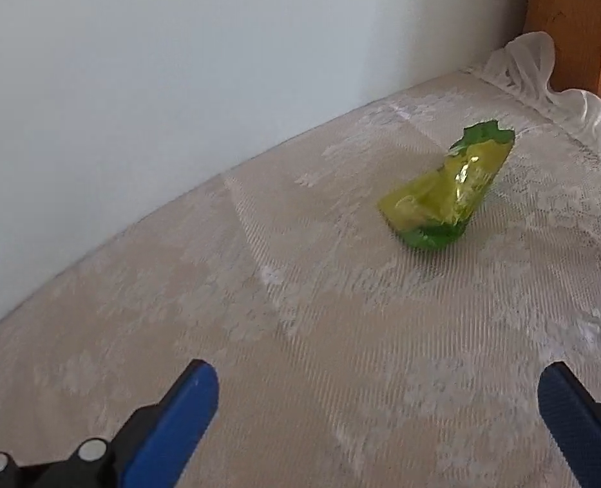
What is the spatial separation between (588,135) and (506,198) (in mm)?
117

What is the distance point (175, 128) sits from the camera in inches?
10.67

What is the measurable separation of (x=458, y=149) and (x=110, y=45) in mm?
238

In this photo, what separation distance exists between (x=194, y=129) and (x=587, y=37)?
0.341 m

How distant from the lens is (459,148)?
239mm

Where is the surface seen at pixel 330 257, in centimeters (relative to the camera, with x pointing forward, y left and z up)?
(24.0, -1.8, -0.8)

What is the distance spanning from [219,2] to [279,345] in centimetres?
21.8

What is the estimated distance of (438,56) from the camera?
329 millimetres

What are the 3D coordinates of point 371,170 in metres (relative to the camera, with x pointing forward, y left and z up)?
(0.280, -0.050, 0.053)

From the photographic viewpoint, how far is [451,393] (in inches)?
6.87

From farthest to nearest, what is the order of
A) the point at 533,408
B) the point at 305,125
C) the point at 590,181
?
the point at 305,125 → the point at 590,181 → the point at 533,408

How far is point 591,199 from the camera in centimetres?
22.3

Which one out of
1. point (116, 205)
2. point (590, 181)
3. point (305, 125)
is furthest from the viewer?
point (305, 125)

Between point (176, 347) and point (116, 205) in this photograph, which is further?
point (116, 205)

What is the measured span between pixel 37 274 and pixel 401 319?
0.286 metres

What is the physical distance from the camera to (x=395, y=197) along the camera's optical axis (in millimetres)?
253

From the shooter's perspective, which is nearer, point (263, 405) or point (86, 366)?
point (263, 405)

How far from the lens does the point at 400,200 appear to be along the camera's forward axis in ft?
0.813

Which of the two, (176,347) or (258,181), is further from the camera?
(258,181)

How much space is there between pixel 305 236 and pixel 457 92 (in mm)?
207

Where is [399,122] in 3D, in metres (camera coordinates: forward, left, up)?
(0.311, -0.079, 0.102)

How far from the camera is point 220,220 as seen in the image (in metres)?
0.279

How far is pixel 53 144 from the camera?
23.0 cm
